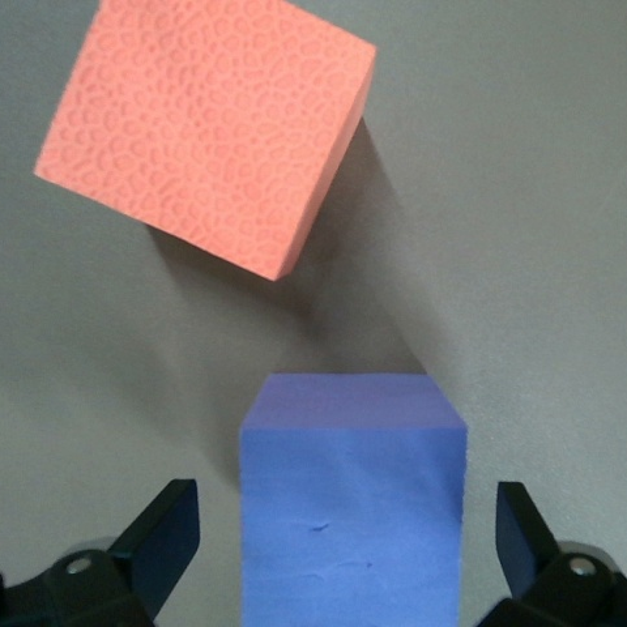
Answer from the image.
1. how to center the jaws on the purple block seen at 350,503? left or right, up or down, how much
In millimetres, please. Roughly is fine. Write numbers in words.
three millimetres to the right, sixteen millimetres up
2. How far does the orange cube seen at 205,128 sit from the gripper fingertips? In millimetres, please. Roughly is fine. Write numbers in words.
one hundred twenty millimetres
